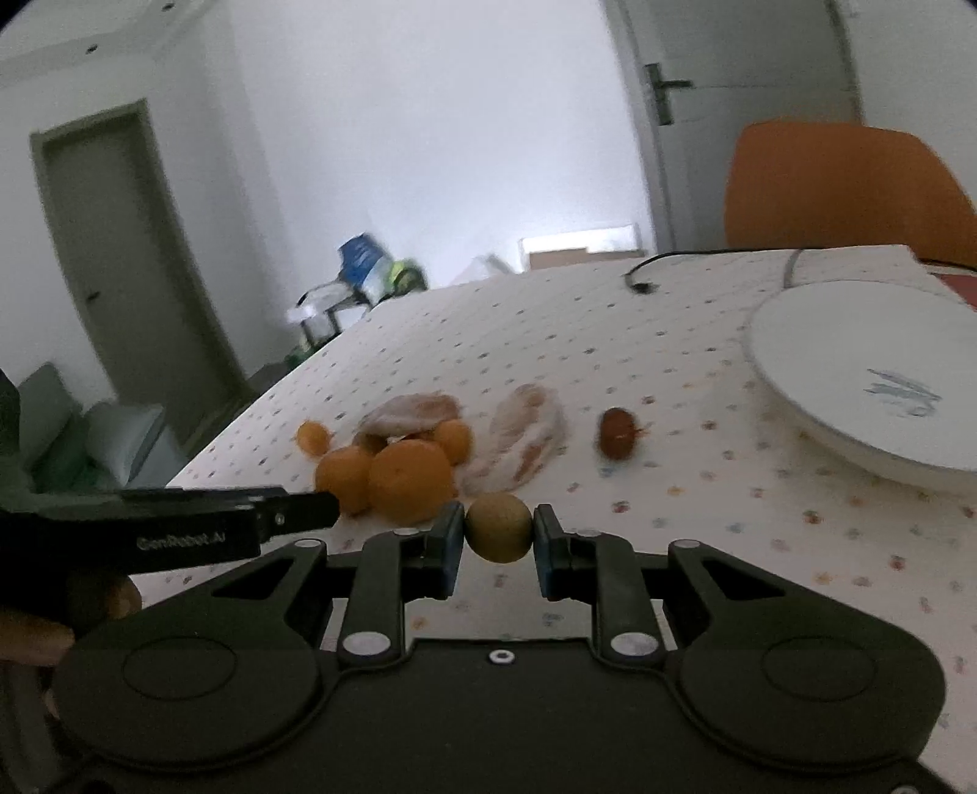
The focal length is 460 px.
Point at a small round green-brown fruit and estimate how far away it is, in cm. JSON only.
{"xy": [498, 527], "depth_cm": 12.2}
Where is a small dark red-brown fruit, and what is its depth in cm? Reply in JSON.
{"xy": [618, 433], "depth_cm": 21.5}
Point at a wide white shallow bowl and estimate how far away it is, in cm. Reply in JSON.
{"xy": [868, 361], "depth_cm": 21.8}
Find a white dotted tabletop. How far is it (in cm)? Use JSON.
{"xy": [703, 526], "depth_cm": 17.3}
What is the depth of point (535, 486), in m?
0.22
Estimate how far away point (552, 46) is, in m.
1.24
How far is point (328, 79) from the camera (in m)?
1.51
